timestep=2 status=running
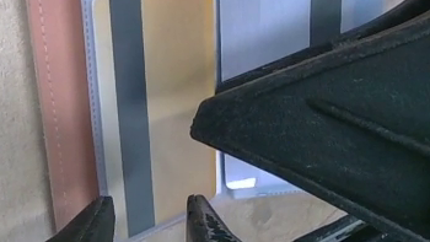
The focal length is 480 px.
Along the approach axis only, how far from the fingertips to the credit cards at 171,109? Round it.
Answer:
About 4 cm
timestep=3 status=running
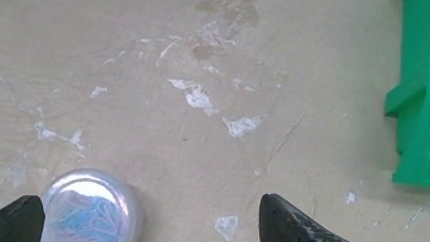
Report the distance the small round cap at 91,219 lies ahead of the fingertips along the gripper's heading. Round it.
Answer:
About 7 cm
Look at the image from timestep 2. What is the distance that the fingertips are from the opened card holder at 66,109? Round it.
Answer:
About 4 cm
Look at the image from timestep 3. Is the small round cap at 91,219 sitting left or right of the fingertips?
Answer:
Left
